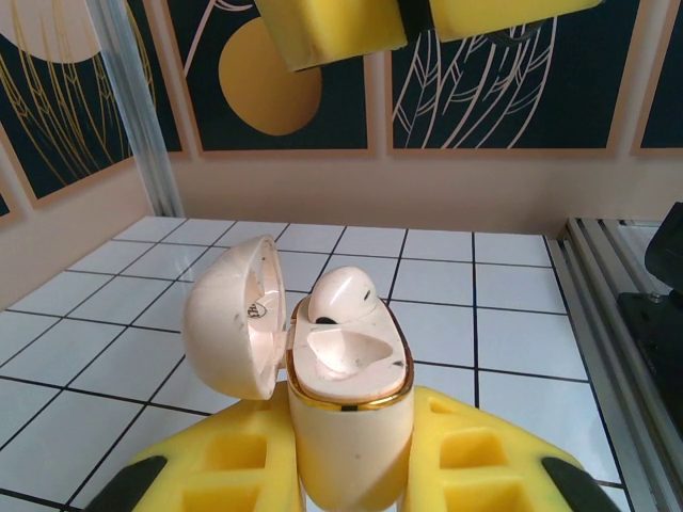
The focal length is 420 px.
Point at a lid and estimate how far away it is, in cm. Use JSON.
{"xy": [233, 315], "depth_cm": 6.4}
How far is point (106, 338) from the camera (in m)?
0.489
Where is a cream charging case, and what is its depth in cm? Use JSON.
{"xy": [339, 440], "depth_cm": 6.5}
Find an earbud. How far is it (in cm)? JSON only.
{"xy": [345, 293], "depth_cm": 8.9}
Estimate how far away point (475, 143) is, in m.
0.646
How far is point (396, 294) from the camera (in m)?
0.521
